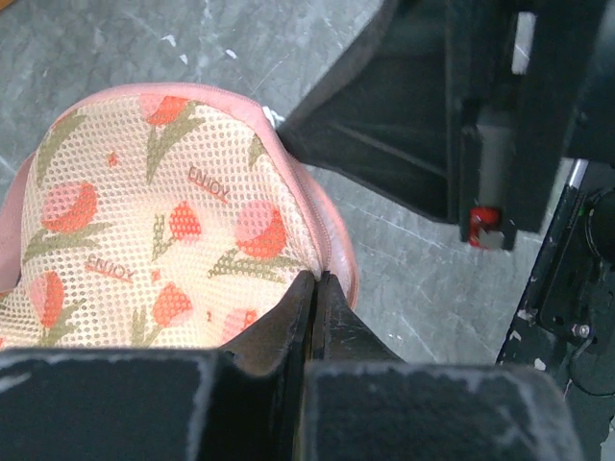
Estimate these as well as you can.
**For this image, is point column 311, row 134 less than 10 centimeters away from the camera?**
Nope

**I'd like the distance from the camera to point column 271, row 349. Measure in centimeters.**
8.1 centimeters

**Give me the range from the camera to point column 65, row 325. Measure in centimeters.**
19.6 centimeters

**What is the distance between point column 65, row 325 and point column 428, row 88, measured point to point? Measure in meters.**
0.185 meters

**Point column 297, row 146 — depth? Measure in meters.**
0.161 meters

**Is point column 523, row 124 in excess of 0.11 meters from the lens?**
Nope

